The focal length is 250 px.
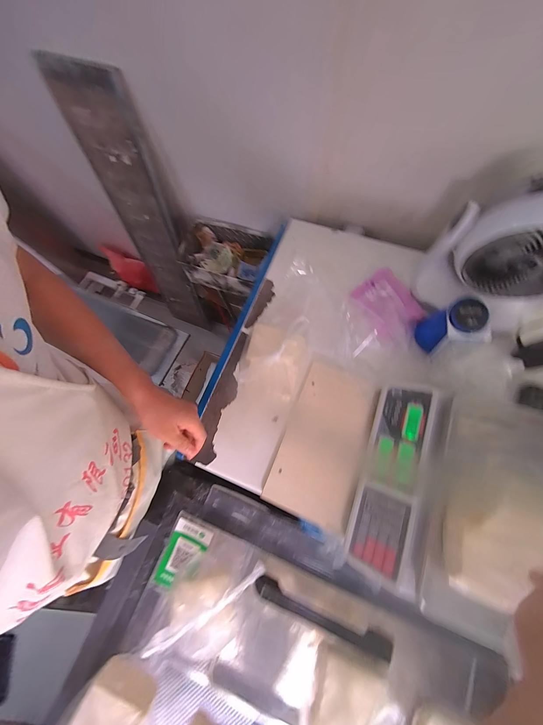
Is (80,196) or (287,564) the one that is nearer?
(287,564)

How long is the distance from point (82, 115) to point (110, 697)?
1313 mm

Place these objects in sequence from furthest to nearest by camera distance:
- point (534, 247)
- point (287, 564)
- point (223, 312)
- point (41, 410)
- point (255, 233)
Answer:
point (223, 312) > point (255, 233) > point (287, 564) > point (534, 247) > point (41, 410)

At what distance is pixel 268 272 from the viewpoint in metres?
0.65

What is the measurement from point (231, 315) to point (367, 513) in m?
1.17

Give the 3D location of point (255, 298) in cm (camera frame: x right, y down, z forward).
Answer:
(-4.1, -16.6, 63.9)

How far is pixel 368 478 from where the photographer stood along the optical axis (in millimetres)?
445

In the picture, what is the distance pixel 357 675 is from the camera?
414 mm

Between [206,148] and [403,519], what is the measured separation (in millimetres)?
970

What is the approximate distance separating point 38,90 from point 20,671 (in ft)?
5.97

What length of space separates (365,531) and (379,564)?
46mm

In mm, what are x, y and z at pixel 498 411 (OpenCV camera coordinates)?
(389, 84, 424)

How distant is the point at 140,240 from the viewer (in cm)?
109.1

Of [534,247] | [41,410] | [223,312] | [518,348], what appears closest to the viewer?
[41,410]

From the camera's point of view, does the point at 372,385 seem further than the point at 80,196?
No

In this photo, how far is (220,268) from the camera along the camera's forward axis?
93.3 centimetres

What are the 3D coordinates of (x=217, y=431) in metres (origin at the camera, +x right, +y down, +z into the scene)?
(-0.117, 0.150, 0.542)

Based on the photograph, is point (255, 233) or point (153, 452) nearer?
point (153, 452)

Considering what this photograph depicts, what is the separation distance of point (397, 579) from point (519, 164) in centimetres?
75.7

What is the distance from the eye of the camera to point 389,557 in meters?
0.39

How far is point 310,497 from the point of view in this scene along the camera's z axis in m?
0.47

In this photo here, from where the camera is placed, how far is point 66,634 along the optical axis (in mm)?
850

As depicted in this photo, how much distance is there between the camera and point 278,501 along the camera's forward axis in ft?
1.58
